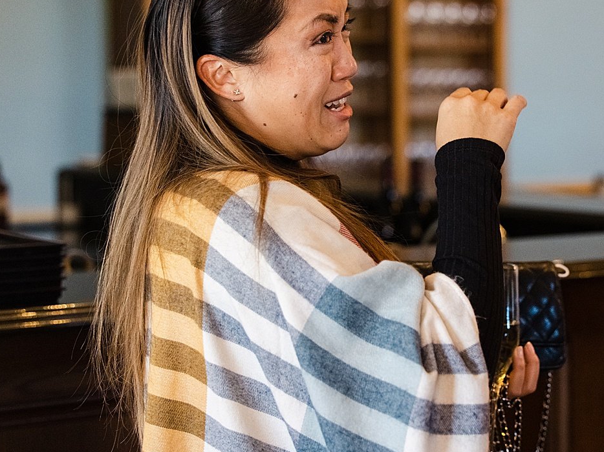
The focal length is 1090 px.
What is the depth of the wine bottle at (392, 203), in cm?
403.1
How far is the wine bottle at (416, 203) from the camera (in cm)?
391.8
